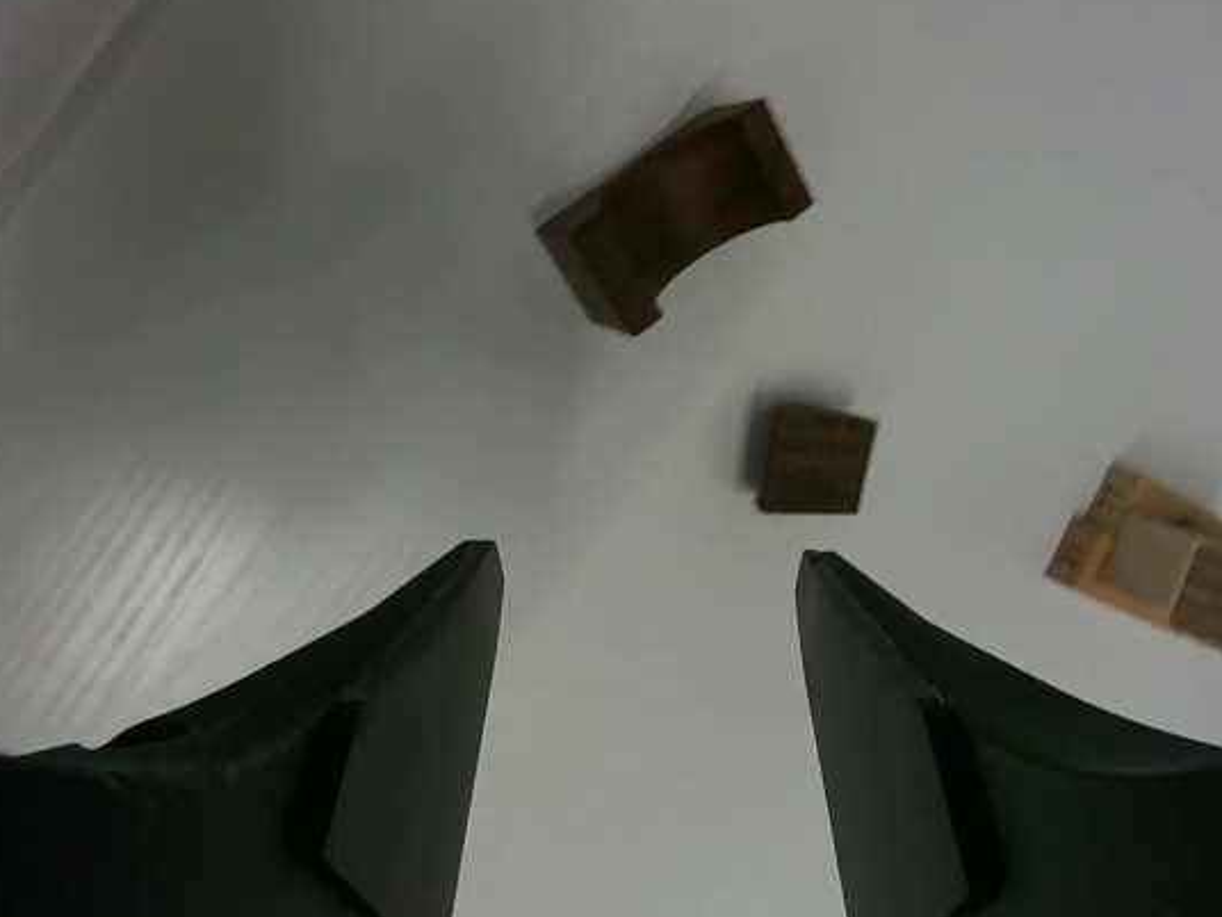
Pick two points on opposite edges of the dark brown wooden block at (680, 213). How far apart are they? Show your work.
Real span ~ 2.9 cm
Opposite edges: (641, 158), (707, 251)
Span in pixels = sqrt((707 - 641)**2 + (251 - 158)**2) = 114 px
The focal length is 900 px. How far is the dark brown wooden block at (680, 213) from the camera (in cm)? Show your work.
Depth = focal length * real span / span in pixels = 900 * 2.9 / 114 = 22.9 cm
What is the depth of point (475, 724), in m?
0.138
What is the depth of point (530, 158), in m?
0.222
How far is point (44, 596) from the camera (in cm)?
20.2
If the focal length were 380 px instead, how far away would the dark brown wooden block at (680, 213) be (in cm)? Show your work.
Depth = focal length * real span / span in pixels = 380 * 2.9 / 114 = 9.7 cm
